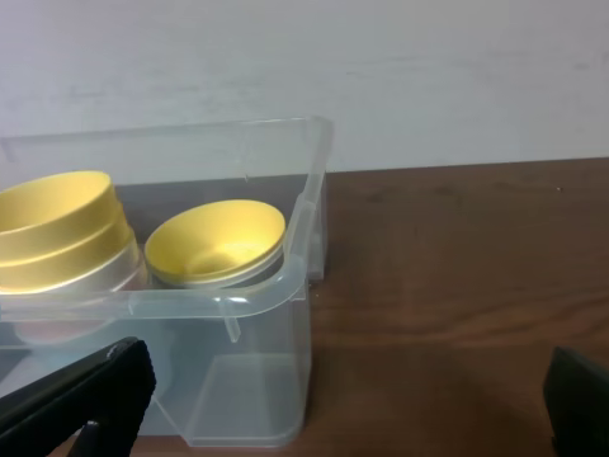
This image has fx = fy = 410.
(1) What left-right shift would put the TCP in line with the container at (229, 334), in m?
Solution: left 0.054
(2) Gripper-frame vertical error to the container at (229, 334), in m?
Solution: down 0.055
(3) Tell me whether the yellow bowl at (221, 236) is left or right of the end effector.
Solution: left
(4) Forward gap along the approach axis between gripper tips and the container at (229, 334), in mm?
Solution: 82
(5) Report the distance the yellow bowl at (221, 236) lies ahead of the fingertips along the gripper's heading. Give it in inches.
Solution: 11.2
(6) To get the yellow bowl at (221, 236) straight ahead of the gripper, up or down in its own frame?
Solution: down
